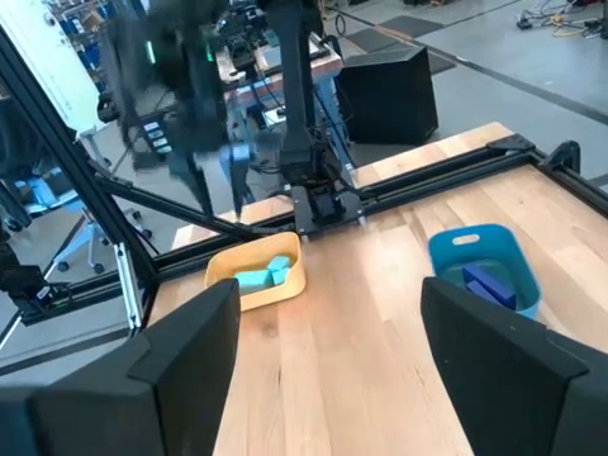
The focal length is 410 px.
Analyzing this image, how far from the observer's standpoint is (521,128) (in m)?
2.483

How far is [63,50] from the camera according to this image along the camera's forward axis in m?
4.498

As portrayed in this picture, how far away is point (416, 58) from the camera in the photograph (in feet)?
7.873

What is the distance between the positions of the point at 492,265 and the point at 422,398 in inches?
8.28

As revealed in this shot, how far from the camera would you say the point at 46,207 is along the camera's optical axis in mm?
2447

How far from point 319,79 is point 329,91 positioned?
0.256 metres

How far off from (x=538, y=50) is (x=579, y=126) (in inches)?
59.15

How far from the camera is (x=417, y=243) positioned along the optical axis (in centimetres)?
64.5

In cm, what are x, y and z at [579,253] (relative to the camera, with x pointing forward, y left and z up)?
(53.0, -35.7, -3.4)

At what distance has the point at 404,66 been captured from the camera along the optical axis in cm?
237.6

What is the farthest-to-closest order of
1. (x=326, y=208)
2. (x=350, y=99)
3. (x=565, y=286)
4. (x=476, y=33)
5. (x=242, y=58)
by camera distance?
1. (x=476, y=33)
2. (x=350, y=99)
3. (x=242, y=58)
4. (x=326, y=208)
5. (x=565, y=286)

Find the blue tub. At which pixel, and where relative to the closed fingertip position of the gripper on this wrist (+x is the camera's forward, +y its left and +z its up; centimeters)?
(451, 247), offset (44.8, -19.1, -0.9)

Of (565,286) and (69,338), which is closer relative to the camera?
(565,286)

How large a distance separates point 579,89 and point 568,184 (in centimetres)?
261.7

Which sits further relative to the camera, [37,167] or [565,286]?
[37,167]

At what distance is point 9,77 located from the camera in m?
0.568

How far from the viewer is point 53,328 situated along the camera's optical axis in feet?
7.273

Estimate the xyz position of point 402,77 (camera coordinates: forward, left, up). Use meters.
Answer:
(2.420, -0.581, 0.888)
